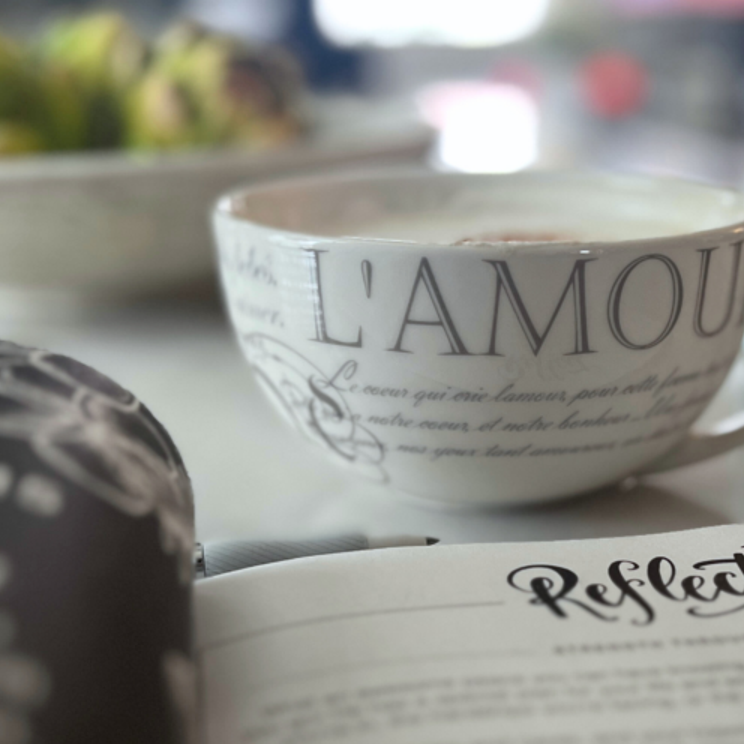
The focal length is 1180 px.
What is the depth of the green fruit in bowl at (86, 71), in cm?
62.0
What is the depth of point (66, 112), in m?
0.59
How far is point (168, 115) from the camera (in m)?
0.58
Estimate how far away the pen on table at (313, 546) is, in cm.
30.9
